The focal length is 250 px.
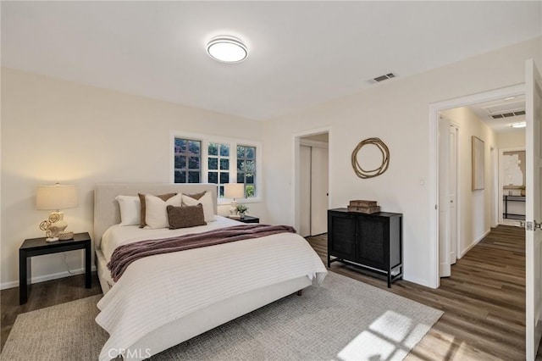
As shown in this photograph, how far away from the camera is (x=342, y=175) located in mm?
3916

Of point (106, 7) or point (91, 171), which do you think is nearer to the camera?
point (106, 7)

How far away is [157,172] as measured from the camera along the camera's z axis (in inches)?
158

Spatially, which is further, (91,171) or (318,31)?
(91,171)

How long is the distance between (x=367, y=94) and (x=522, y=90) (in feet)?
5.35

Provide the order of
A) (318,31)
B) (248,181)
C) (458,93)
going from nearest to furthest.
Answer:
(318,31)
(458,93)
(248,181)

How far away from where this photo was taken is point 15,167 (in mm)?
2924

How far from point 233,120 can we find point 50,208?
3.15 meters

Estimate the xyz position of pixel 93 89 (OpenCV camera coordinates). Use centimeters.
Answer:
(-246, -126, 343)

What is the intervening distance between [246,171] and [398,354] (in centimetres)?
399

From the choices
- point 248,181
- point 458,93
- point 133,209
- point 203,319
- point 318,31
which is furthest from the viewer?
point 248,181

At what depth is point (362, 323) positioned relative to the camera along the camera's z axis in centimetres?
218

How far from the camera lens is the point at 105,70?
2.95 m

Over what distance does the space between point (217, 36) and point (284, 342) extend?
8.68ft

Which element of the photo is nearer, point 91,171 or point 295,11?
point 295,11

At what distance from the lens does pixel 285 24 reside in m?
2.10

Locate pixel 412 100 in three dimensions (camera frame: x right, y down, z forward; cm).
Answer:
(178, -100, 311)

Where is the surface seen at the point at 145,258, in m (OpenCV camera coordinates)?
(-0.93, 0.58, 1.83)

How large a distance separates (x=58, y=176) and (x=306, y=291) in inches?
134

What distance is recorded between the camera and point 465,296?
2.70 metres

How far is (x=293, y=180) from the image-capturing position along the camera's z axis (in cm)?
481

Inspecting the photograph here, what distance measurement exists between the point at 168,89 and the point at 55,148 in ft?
5.28

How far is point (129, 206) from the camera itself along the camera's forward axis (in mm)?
3242
